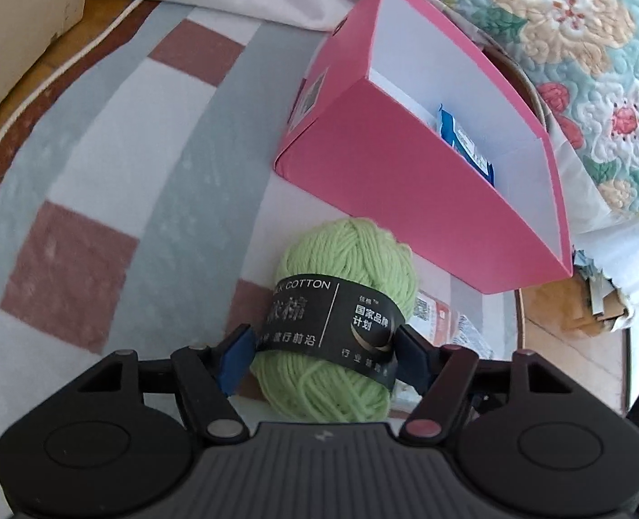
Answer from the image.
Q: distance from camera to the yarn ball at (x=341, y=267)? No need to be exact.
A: 0.16m
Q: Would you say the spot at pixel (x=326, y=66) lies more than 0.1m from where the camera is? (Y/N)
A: Y
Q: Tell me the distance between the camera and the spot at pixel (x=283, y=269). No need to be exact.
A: 0.16m
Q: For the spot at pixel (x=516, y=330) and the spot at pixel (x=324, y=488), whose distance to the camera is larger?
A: The spot at pixel (x=516, y=330)
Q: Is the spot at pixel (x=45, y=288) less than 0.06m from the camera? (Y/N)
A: N
